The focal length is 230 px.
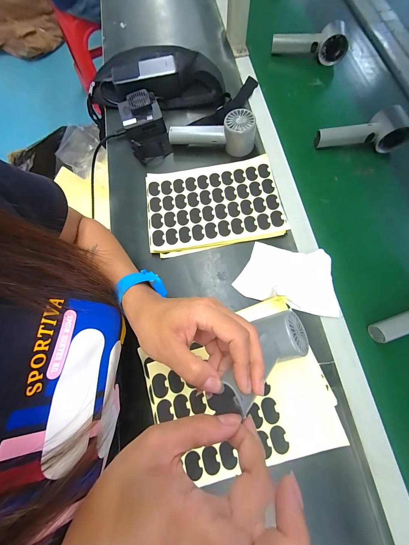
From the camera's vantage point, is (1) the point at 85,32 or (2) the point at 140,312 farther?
(1) the point at 85,32

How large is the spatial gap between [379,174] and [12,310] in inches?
21.72

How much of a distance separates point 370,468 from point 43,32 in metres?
2.78

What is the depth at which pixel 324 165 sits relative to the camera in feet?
1.37

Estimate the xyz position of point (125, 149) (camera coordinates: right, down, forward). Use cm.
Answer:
(-15.9, -25.0, 45.6)

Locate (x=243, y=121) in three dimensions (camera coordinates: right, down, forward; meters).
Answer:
(0.068, -0.263, 0.379)

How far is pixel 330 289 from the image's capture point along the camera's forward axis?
0.34 m

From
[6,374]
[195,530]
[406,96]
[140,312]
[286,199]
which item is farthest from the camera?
[406,96]

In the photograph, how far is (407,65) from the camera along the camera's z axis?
1.546 ft

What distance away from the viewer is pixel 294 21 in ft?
2.05

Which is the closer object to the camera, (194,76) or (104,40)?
(194,76)

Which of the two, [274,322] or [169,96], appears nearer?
[274,322]

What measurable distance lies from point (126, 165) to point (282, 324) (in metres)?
0.41

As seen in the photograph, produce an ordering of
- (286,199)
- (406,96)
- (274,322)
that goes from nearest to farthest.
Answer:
(274,322) → (286,199) → (406,96)

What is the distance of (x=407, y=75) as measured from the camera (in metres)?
0.46

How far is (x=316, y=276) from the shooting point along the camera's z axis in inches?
13.60

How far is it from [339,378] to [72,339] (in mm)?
318

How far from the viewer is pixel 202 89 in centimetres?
45.5

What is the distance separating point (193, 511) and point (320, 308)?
286mm

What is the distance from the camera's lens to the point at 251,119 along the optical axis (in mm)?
376

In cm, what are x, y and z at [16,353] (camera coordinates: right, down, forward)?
(-12.7, 5.4, 16.5)

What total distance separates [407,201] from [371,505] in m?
0.44

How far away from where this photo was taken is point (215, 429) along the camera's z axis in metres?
0.16
